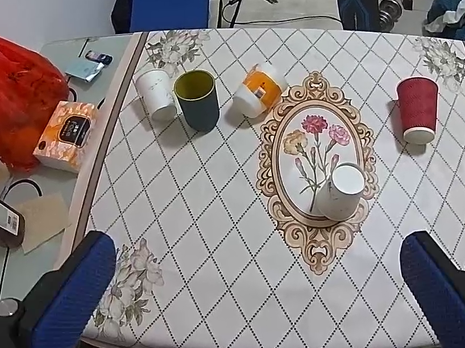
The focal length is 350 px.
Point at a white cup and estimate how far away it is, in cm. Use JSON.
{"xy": [337, 200], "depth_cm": 50.2}
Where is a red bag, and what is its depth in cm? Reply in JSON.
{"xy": [8, 90], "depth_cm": 55.2}
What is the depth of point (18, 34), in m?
0.723
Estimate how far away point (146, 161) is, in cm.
62.2
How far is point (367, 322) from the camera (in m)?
0.451
